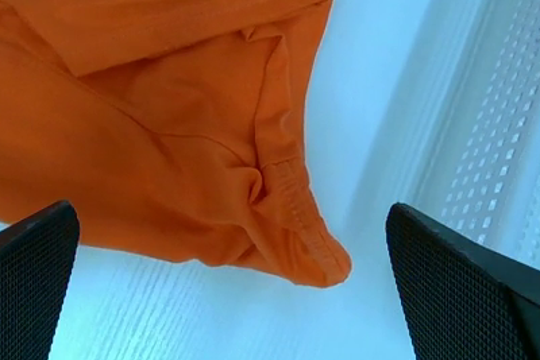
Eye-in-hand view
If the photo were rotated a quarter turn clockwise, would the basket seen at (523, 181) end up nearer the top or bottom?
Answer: bottom
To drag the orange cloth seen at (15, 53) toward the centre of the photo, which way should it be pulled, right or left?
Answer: right
